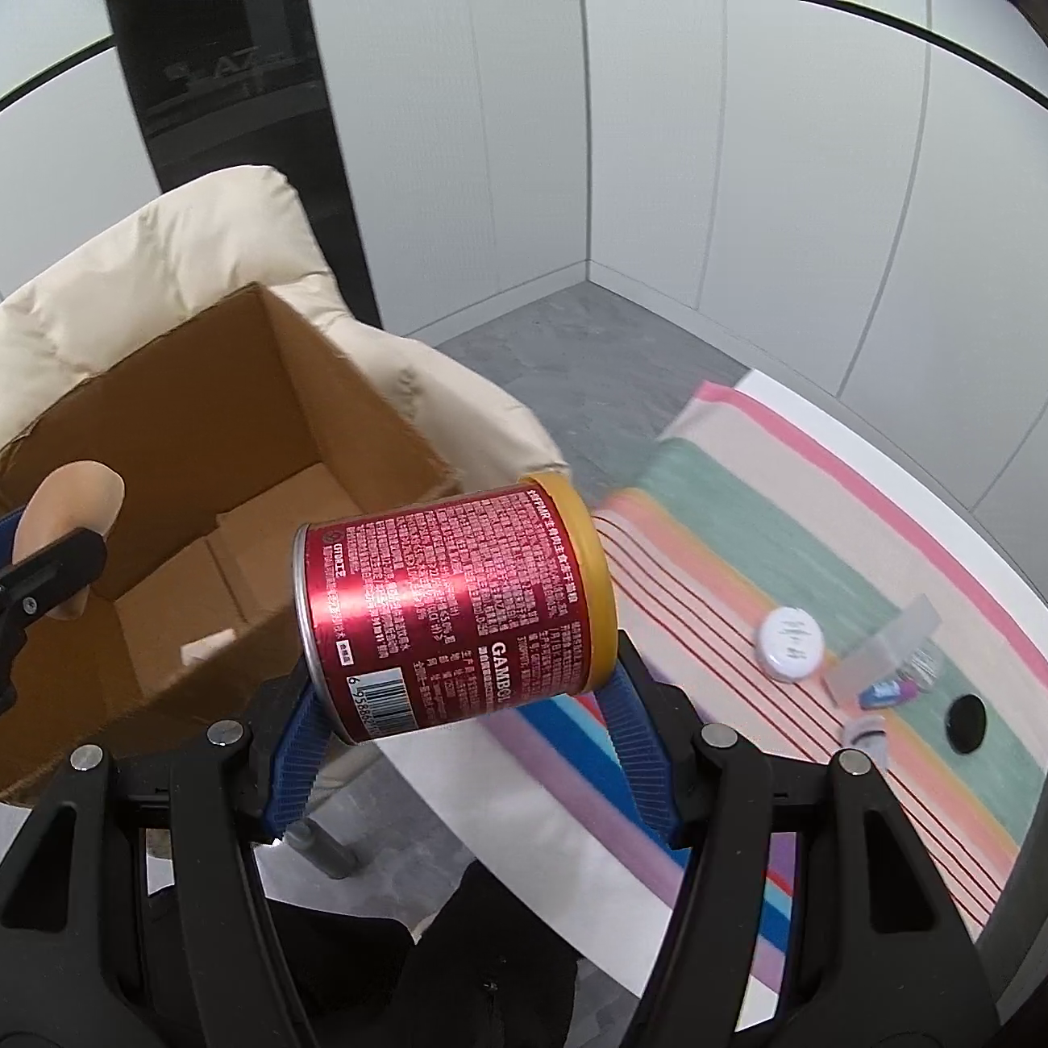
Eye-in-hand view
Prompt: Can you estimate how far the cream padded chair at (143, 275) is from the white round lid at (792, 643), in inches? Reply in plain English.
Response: Around 28.3in.

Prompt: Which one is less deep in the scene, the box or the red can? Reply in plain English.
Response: The closer one is the red can.

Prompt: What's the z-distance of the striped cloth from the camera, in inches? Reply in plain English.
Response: The camera is 13.4in from the striped cloth.

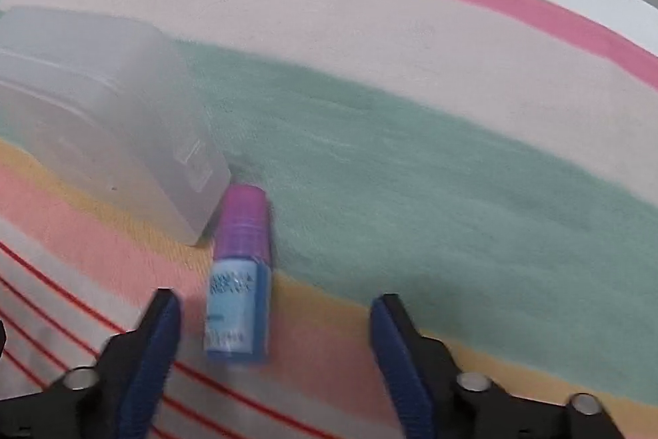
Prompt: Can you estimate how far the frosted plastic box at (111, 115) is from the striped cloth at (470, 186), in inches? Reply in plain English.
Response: Around 4.9in.

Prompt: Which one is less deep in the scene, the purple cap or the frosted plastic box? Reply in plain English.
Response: The closer one is the frosted plastic box.

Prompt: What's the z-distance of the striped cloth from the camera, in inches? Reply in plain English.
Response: The camera is 5.5in from the striped cloth.

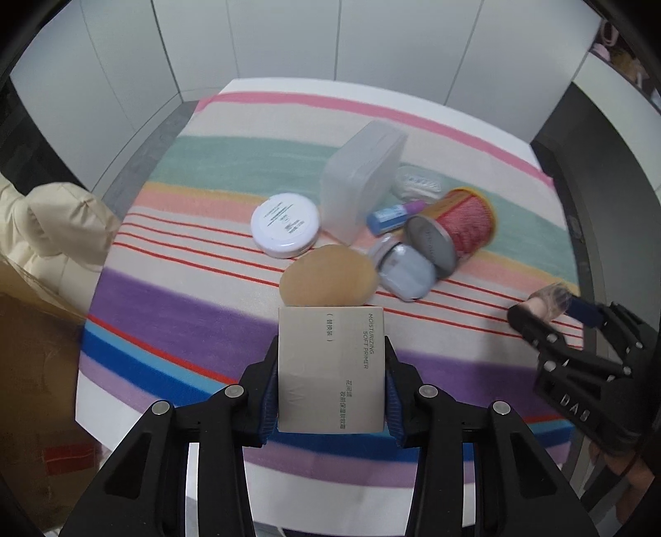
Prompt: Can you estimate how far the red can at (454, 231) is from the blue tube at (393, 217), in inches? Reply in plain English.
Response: Around 2.3in.

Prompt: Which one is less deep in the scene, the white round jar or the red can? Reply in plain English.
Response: The closer one is the red can.

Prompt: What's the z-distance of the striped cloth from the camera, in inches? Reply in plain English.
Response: The camera is 7.8in from the striped cloth.

